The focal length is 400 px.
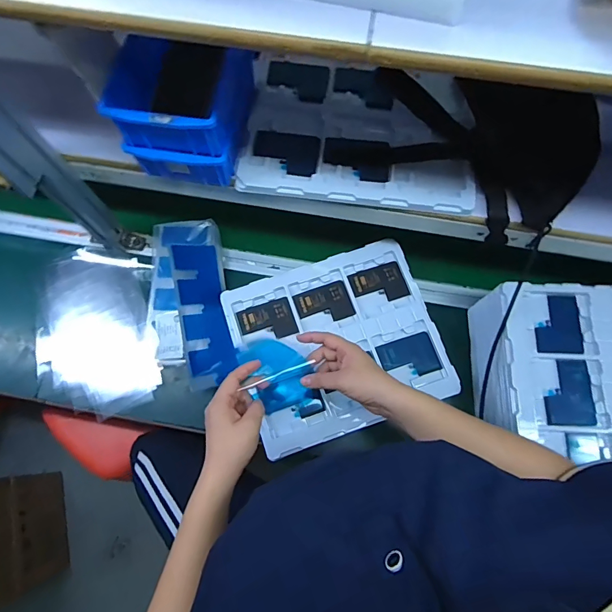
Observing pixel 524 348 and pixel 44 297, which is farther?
pixel 44 297

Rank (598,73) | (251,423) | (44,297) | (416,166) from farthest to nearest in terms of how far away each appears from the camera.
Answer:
(44,297) → (416,166) → (251,423) → (598,73)

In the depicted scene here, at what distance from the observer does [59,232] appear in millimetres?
785

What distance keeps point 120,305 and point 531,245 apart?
686 mm

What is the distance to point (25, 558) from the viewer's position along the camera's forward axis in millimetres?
1084

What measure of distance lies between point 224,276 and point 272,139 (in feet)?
0.898

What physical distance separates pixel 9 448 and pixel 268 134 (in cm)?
134.8

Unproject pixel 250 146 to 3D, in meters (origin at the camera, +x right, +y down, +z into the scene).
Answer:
(-0.077, -0.222, 0.563)

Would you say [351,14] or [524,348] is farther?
[524,348]

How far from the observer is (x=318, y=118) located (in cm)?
57.8

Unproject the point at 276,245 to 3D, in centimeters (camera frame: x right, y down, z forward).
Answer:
(-5.8, -11.8, 78.3)

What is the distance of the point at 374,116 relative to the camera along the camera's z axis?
22.94 inches

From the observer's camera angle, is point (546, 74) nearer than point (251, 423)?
Yes

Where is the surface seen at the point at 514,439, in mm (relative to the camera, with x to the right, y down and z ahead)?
(233, 149, 451)

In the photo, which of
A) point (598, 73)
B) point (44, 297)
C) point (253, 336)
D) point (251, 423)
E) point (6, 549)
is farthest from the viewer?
point (6, 549)

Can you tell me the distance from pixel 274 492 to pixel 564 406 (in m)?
0.432

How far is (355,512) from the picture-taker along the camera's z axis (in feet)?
0.950

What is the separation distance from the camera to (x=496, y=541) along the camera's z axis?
233 millimetres

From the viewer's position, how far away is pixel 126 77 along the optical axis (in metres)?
0.474

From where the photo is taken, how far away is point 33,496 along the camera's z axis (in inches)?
44.58

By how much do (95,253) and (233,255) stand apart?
0.844 ft

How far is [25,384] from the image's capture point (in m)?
0.729

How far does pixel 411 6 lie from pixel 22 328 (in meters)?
0.802
